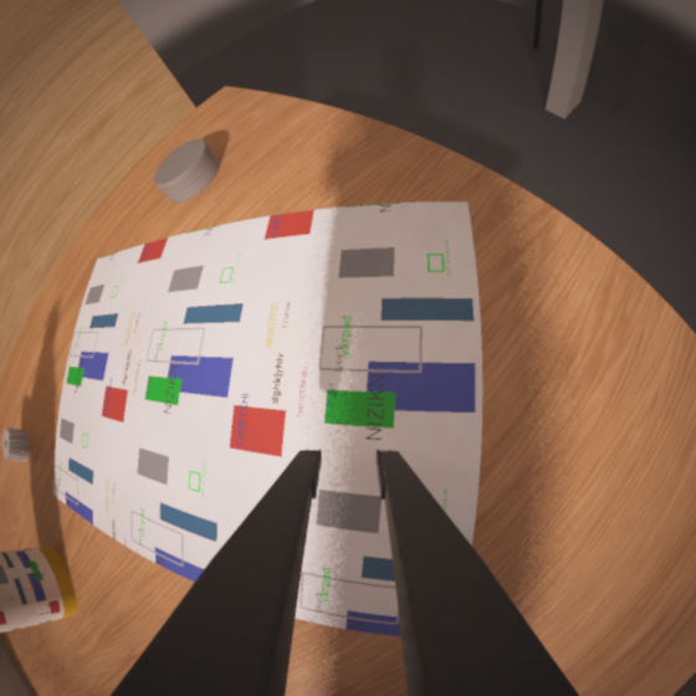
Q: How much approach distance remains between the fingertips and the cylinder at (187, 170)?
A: 99 millimetres
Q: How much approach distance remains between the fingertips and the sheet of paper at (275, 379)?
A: 36 millimetres
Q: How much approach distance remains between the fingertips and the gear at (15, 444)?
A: 46 millimetres
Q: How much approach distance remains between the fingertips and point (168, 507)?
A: 15 millimetres
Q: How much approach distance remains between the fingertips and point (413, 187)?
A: 71 millimetres
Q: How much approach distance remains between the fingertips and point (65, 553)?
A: 6 millimetres
